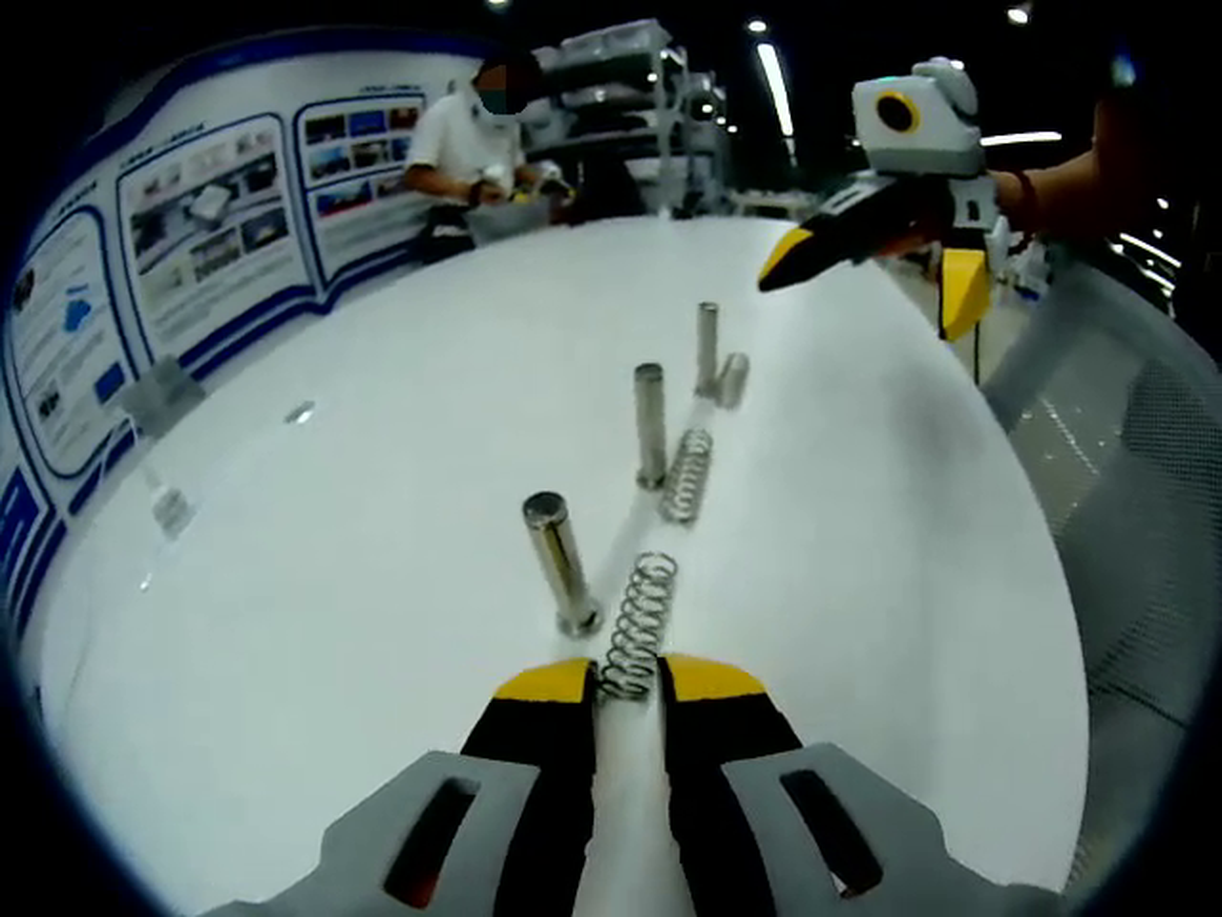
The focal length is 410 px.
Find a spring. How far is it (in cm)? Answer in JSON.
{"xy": [625, 677], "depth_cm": 11.6}
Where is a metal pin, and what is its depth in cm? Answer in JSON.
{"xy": [545, 511], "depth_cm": 10.1}
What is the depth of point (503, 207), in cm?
122.1
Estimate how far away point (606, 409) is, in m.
0.247
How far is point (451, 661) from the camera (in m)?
0.126
